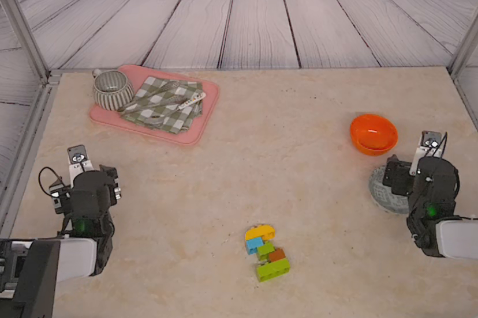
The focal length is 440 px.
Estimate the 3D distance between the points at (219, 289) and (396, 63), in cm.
81.0
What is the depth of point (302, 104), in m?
1.17
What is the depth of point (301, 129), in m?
1.11
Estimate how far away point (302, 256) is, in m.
0.89
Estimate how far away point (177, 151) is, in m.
1.07
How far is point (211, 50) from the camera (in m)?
1.22
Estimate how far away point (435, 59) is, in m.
1.26
